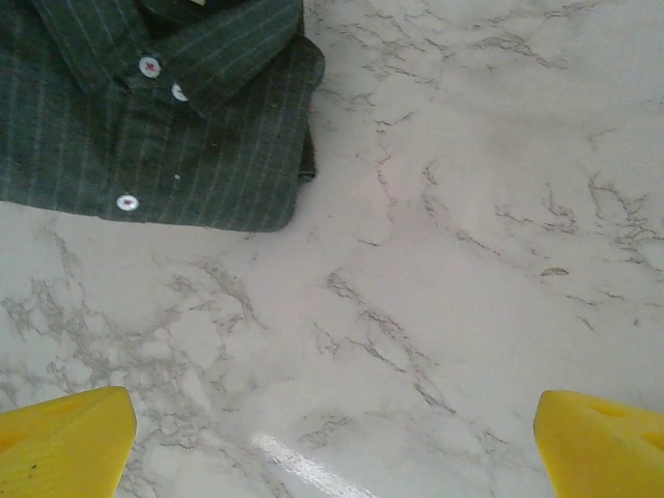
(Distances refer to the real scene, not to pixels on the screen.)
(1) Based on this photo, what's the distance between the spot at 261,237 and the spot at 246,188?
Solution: 6.1 centimeters.
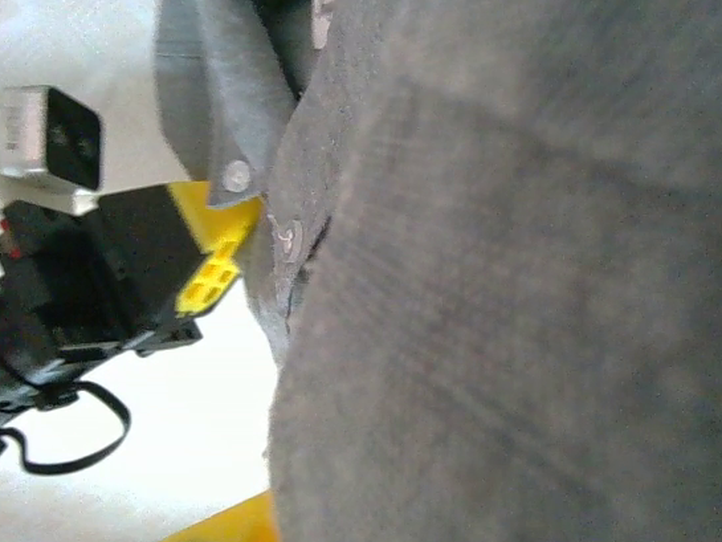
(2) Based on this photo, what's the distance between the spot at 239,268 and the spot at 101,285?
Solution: 5.9 centimeters.
